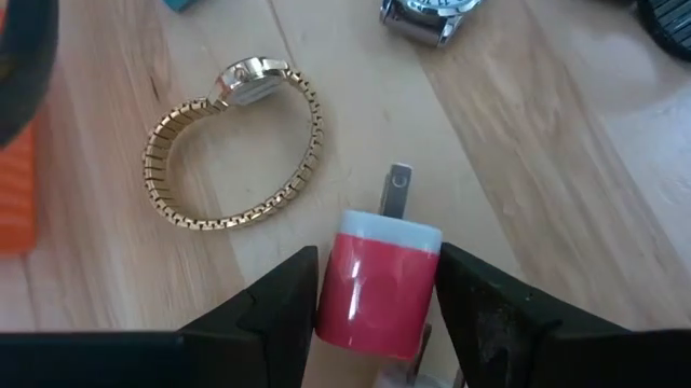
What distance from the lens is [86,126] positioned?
0.136 m

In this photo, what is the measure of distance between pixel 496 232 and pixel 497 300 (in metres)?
0.049

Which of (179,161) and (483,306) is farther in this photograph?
(179,161)

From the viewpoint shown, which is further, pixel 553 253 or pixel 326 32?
pixel 326 32

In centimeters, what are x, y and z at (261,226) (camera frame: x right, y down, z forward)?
(-3.0, 1.0, 12.2)

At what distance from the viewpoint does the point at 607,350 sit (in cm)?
4.5

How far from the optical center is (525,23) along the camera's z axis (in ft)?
0.419

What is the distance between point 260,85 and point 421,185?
0.065 meters

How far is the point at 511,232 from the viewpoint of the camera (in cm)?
11.5

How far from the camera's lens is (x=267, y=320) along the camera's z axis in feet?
0.200

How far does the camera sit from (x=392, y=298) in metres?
0.086

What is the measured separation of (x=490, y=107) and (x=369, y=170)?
0.159 feet

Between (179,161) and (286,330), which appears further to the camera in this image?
(179,161)

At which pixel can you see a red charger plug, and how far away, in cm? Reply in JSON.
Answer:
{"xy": [378, 285], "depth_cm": 8.6}

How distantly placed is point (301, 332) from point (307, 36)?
108 mm

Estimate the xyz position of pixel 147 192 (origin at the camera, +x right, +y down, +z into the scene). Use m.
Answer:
(-0.074, -0.002, 0.128)

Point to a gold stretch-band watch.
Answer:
(232, 152)

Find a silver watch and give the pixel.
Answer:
(427,16)

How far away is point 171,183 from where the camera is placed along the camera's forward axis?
5.04 inches

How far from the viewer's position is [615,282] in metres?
0.109
